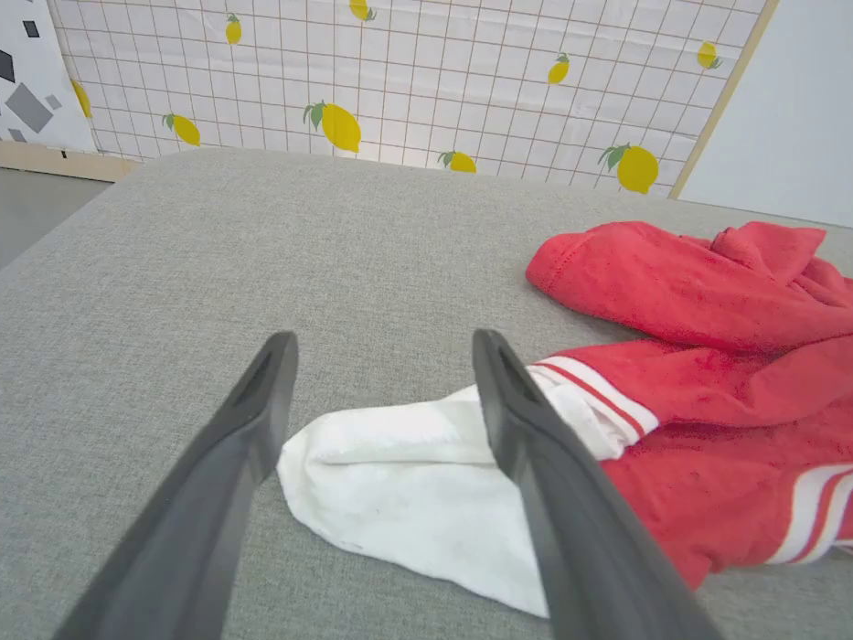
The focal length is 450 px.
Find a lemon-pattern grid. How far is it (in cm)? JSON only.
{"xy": [540, 90], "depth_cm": 78.9}
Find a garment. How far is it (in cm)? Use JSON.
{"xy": [744, 421], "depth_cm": 17.3}
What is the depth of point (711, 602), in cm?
15.3
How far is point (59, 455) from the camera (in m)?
0.18
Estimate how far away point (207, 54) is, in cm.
82.7
